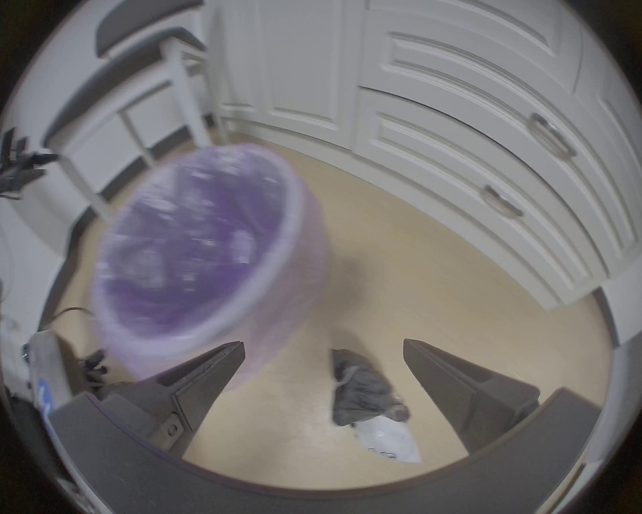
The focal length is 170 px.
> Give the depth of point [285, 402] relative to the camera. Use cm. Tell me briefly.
Maybe 24.2 cm.
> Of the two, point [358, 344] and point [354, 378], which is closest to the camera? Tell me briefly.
Point [354, 378] is in front.
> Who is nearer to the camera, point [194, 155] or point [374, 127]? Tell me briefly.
Going with point [194, 155].
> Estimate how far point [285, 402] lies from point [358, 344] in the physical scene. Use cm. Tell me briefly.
roughly 16.8 cm
